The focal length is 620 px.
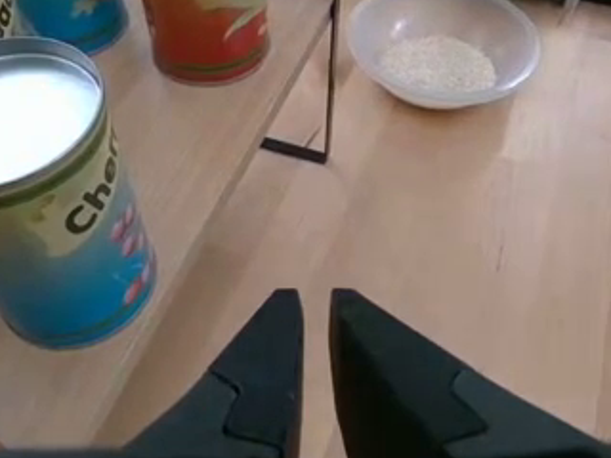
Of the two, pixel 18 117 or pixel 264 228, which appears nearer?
pixel 18 117

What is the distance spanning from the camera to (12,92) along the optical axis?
0.622 feet

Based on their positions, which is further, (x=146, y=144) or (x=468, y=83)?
(x=468, y=83)

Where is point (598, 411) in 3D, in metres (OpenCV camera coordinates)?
(0.173, 0.108, 0.380)

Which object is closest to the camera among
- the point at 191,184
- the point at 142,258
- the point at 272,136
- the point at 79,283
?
the point at 79,283

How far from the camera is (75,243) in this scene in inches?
7.59

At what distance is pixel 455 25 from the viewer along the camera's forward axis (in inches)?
22.46

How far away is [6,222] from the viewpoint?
0.173 m

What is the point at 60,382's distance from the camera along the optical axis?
8.88 inches

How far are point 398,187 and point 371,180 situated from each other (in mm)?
21

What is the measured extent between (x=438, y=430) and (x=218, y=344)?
0.346 m

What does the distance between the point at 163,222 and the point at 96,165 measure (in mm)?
90

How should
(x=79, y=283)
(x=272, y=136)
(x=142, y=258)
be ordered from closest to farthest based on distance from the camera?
(x=79, y=283)
(x=142, y=258)
(x=272, y=136)

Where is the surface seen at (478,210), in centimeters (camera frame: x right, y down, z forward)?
(12.7, -1.4, 47.0)

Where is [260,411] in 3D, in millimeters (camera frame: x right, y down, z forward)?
(-5, 19, 64)

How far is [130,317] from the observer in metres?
0.242

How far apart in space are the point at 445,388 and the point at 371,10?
0.523 m

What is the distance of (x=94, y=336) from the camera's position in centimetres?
23.5

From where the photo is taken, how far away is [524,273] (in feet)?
1.435

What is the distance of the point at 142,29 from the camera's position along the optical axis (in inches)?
14.12

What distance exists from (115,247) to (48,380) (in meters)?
0.061

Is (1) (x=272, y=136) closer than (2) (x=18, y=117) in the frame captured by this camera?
No

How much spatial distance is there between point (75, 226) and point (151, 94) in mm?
155
